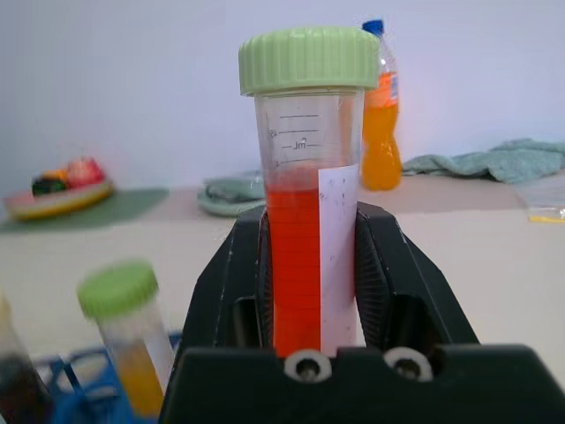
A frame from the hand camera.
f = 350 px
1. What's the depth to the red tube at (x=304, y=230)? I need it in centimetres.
8.2cm
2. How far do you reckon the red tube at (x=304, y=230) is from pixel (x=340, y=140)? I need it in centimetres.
2.3cm
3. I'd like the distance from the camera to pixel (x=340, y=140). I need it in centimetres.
8.0cm
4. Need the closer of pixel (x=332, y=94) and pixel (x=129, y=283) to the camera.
pixel (x=332, y=94)
